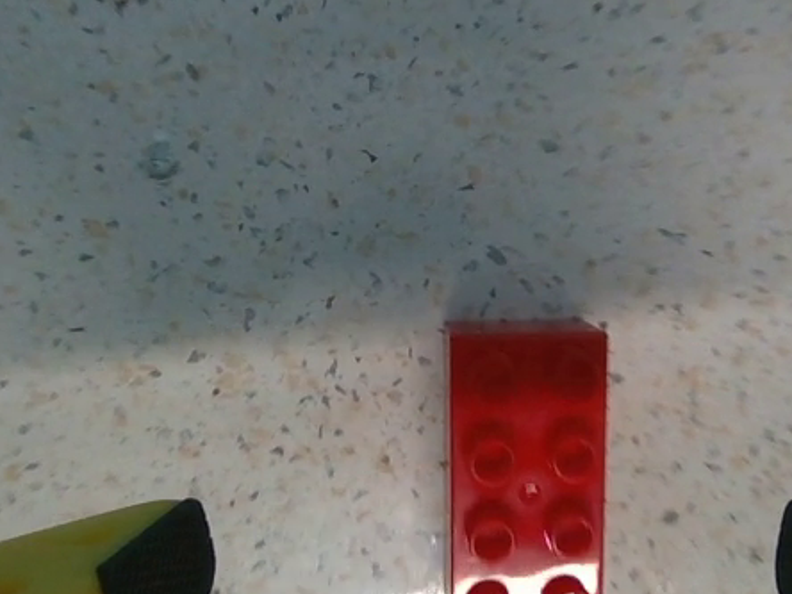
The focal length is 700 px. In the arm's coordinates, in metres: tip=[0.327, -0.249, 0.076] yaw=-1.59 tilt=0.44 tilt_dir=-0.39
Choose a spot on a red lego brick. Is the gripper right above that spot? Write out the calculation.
Red lego brick: at (527, 382)
Going straight down, the gripper lands at: (459, 447)
Error right in the picture: about 0.013 m
Error up in the picture: about 0.012 m
Picture right, in the arm's axes = (cos(yaw), sin(yaw)) = (cos(-1.59), sin(-1.59)) = (-0.019, -1.000)
Picture up, in the arm's axes = (-sin(yaw), cos(yaw)) = (1.000, -0.019)
Move = error right * picture right + error up * picture up = 0.013 * (-0.019, -1.000) + 0.012 * (1.000, -0.019) = (0.012, -0.013) m
Target = tip + move = (0.327, -0.249) + (0.012, -0.013) = (0.339, -0.262) m
Distance to move = sqrt(0.012^2 + (-0.013)^2) = 0.018 m
Lined up (within 0.02 m)? 0.018 < 0.02, so yes
